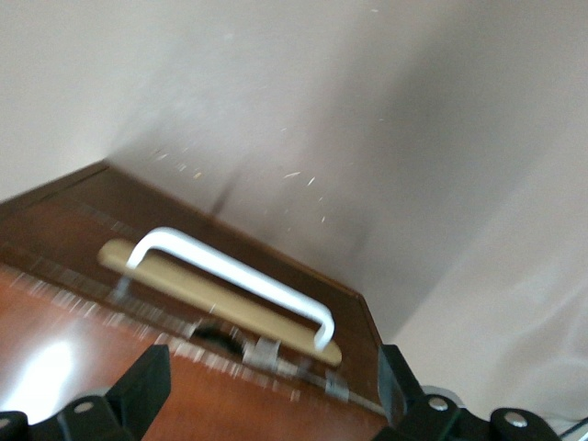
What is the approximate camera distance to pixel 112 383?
0.225 metres

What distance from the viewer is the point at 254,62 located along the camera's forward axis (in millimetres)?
351

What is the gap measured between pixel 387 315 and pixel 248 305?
25.6 cm

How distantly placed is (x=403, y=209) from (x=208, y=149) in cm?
23.2

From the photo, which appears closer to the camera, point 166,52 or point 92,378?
point 92,378

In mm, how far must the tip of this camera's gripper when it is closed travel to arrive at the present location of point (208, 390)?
93

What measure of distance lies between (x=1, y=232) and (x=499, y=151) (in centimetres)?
45.4

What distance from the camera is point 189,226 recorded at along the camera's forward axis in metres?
0.362

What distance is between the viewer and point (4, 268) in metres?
0.196

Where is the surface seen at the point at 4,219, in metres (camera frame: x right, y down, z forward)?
(-0.185, -0.003, 0.223)

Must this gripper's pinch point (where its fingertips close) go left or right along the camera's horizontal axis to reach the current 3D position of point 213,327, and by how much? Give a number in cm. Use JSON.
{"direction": "left", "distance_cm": 4.6}

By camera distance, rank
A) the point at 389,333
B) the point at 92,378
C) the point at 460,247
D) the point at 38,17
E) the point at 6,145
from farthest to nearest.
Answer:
the point at 389,333 > the point at 460,247 > the point at 6,145 > the point at 38,17 > the point at 92,378

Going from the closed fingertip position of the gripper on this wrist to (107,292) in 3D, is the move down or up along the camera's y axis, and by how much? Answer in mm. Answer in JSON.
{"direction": "up", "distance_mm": 20}

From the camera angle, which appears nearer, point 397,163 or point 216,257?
point 216,257

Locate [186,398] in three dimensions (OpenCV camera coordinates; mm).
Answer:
(-73, 114, 232)

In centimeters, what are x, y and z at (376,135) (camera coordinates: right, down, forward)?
(8.6, -9.6, 38.4)

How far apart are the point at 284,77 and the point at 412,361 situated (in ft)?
1.340

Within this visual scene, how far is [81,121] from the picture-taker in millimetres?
362

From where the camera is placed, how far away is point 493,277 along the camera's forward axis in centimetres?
45.7

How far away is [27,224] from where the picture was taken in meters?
0.229

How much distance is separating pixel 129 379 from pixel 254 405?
0.136 meters

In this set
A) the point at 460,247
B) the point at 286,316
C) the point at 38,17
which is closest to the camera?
the point at 286,316

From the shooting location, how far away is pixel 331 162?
0.392 metres

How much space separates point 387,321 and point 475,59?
12.72 inches

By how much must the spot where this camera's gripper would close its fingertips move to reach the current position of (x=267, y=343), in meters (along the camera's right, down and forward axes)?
(-0.010, 0.023, 0.091)

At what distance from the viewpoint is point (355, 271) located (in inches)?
17.40

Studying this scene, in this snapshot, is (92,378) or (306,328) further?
(306,328)
